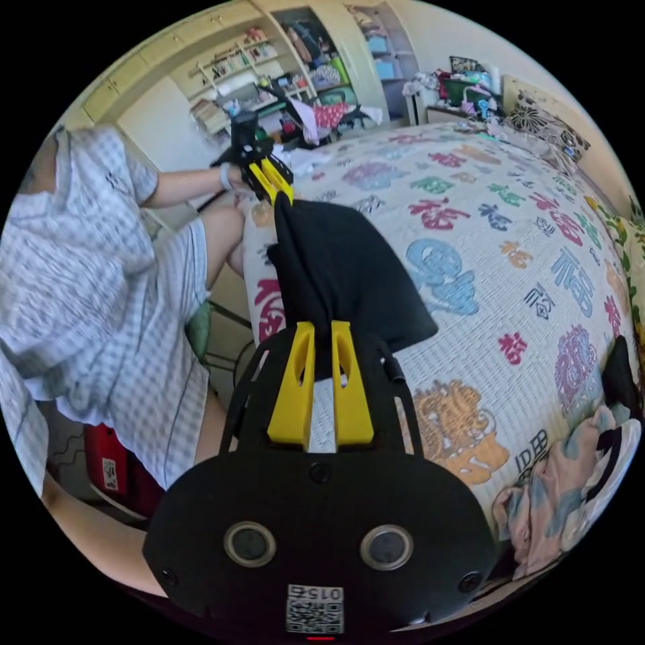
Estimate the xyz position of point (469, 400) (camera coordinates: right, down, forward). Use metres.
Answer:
(0.160, 0.079, 0.158)

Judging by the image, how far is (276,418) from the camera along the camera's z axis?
6.4 cm

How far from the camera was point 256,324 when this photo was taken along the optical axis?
1.022 ft

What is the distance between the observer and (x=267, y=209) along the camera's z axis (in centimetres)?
45.2

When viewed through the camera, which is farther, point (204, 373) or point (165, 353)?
point (204, 373)

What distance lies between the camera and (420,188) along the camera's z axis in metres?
0.31

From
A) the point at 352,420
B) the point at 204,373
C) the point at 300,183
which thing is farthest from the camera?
the point at 300,183

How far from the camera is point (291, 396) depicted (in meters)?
0.07

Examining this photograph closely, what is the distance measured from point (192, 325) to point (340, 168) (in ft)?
1.91

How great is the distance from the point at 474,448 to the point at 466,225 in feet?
1.09

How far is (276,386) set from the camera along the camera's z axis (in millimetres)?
76

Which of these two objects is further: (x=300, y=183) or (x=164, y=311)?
(x=300, y=183)

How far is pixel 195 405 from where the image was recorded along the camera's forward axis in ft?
0.79

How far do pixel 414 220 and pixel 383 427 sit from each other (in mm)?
338

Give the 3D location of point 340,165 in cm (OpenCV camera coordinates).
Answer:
(5.2, -49.9, 44.9)

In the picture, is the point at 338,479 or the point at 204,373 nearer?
the point at 338,479

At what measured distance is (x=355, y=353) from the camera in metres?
0.09

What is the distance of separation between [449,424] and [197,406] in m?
0.35

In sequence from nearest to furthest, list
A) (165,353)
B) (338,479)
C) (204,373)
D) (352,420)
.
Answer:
(338,479), (352,420), (165,353), (204,373)

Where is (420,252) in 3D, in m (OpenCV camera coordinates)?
(0.145, -0.113, 0.247)

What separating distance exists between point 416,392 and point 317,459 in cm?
17.5

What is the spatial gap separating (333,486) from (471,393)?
0.20 m

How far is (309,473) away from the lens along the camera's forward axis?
44 mm
